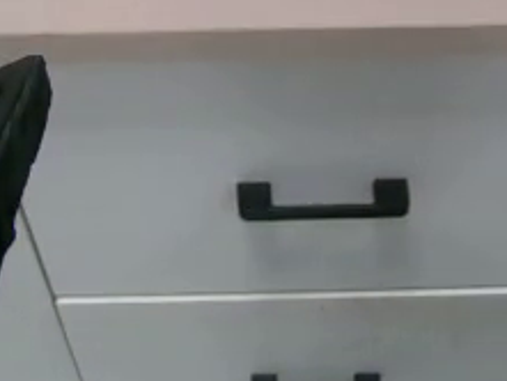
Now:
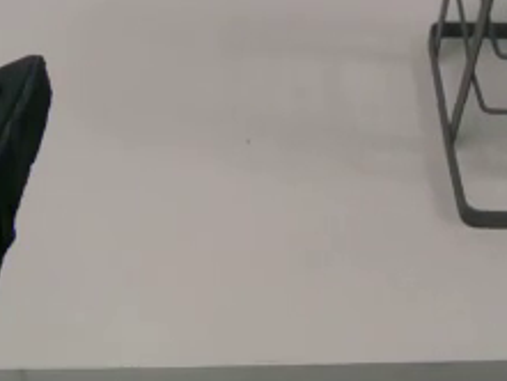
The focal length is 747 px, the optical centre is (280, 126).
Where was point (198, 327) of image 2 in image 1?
[196, 4]
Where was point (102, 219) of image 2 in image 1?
out of view
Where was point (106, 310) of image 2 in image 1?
out of view
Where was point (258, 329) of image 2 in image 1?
[247, 5]
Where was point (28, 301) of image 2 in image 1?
out of view
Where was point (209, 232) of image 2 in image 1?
out of view
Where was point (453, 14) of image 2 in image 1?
out of view
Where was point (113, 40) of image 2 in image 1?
out of view
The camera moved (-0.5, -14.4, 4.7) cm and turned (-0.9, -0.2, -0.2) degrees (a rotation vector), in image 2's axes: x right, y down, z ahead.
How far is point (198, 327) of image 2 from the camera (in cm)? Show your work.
Match in image 1: (196, 4)
Lens distortion: small
Corrected for the turn = (196, 4) rotated by (0.9, 0.2, 0.2) degrees = (199, -8)
Parallax in y = -8 - 327 = -335 px
Pixels from centre = -8 - 126 = -134 px
Depth = (focal length * move down - pixels from centre * move ahead) / parallax = (747 * (-14.4) - (-134) * 4.7) / (-335) = (-10756.8 - (-629.8)) / (-335) = -10127 / (-335) = 30.2 cm
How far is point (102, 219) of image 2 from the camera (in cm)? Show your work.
Match in image 1: out of view, so can't triangulate
Depth by eye ~ 34.3 cm
